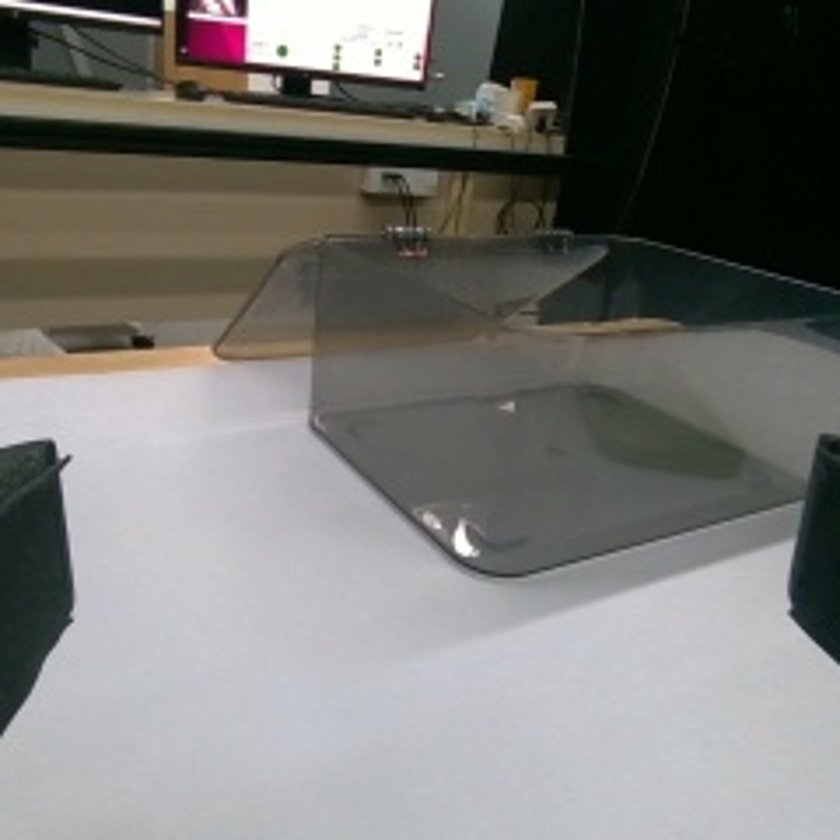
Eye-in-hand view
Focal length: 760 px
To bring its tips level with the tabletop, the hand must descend 115 mm.
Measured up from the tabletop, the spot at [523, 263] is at 82 mm.
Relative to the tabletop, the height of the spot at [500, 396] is 74 mm.
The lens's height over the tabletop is 165 mm.
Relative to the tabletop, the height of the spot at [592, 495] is 32 mm.
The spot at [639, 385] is 77 mm above the tabletop.
